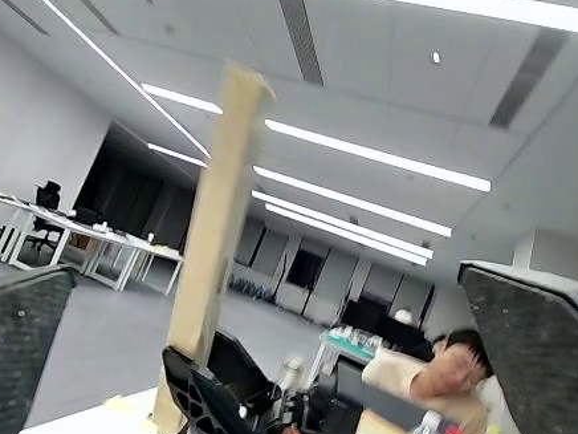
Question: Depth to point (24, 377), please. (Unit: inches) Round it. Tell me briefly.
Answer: Seen from the camera, point (24, 377) lies at a depth of 3 inches.

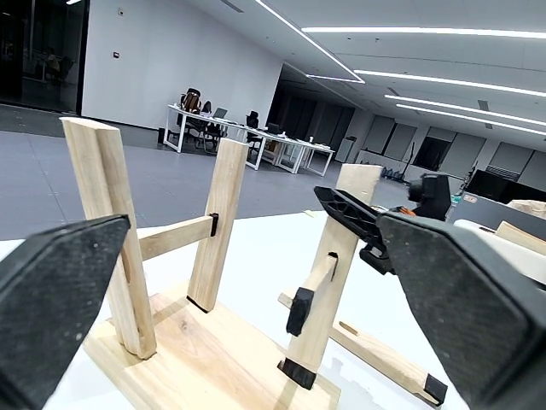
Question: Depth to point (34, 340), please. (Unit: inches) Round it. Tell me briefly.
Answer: Seen from the camera, point (34, 340) lies at a depth of 3 inches.

